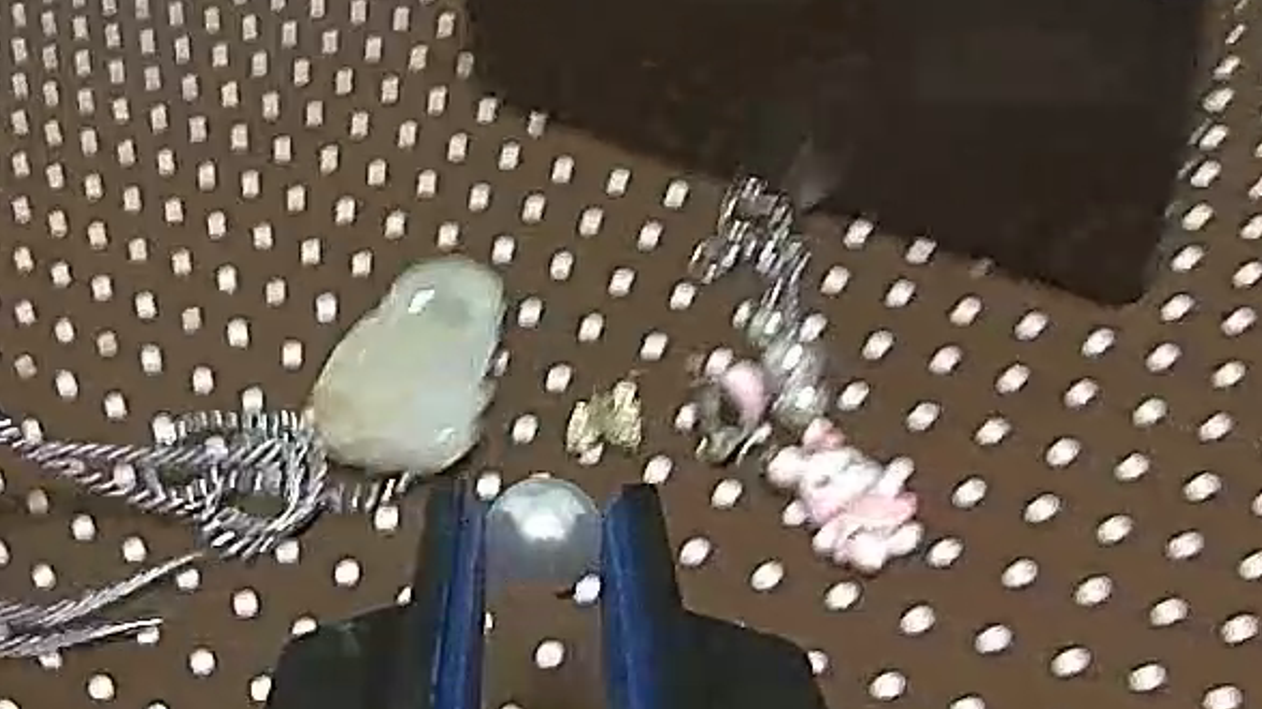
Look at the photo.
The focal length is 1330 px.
(1) Scanning the photo from its right edge to its left, does the centre come after or before the jade pendant?
Options: before | after
Solution: before
(2) Suppose the planner flips the frame vertically. Which side, left or right, holds the jade pendant?
Options: left | right
Solution: left
